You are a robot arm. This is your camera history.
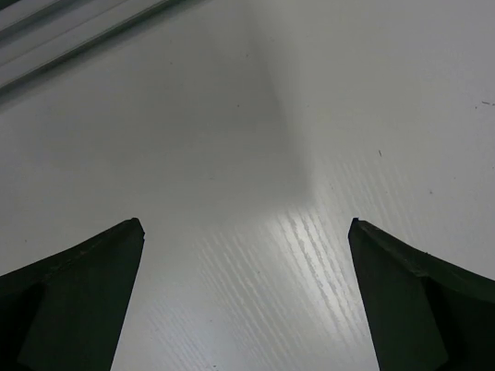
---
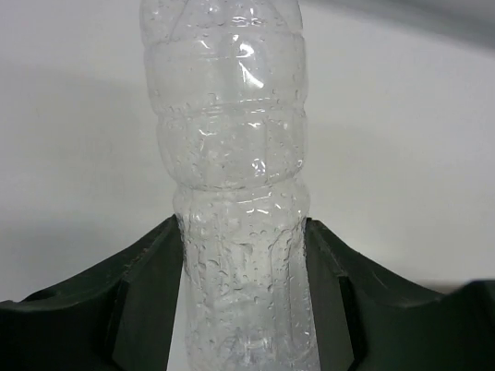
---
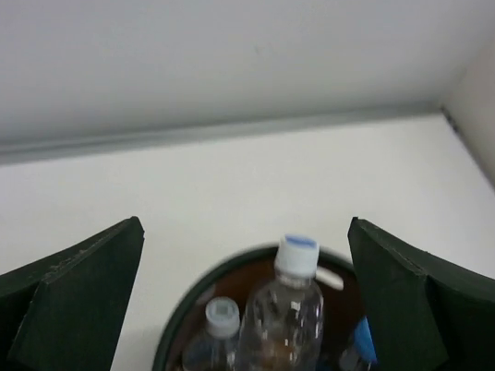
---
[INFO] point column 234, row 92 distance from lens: 63 cm
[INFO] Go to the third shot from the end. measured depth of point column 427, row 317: 8 cm
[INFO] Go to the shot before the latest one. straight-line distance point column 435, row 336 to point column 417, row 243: 38 cm
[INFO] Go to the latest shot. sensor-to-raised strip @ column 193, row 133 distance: 66 cm
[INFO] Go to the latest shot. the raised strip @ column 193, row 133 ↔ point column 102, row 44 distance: 22 cm
